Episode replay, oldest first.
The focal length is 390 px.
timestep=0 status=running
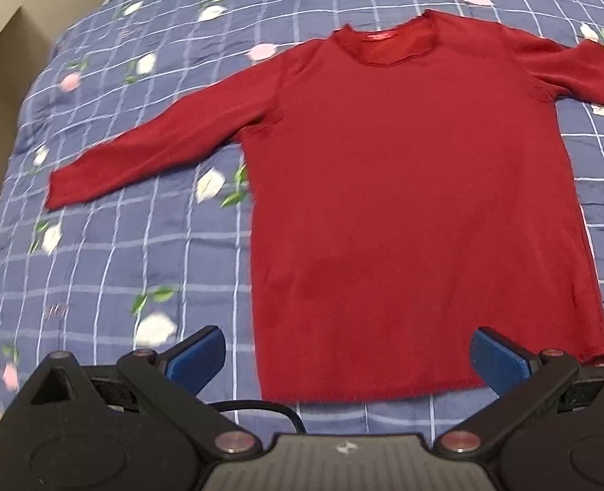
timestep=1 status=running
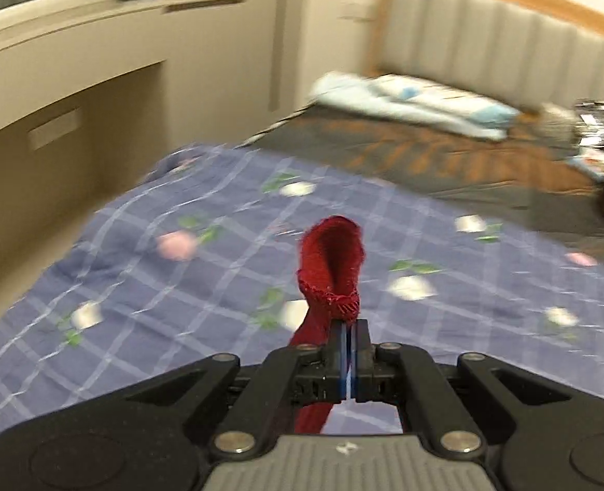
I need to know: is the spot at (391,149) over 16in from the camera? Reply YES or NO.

YES

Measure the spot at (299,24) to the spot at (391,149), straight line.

Around 50.2in, point to point.

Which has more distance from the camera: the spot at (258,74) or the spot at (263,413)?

The spot at (258,74).

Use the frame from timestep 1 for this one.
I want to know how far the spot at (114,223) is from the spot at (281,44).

Straight line: 60.6in.

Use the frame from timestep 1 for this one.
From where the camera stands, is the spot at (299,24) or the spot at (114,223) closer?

The spot at (114,223), it seems.

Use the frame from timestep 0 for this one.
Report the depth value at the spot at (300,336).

15.1in, roughly.

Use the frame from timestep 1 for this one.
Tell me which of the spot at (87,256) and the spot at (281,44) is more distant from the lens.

My answer is the spot at (281,44).

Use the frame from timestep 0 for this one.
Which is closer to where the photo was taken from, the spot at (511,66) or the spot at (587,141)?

Looks like the spot at (587,141).

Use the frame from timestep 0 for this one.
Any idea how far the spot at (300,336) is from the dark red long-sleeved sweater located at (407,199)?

~7.3in

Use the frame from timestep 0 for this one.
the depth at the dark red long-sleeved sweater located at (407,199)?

Depth: 16.1in.

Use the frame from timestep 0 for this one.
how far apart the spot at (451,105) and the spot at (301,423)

My estimate is 16.4in.

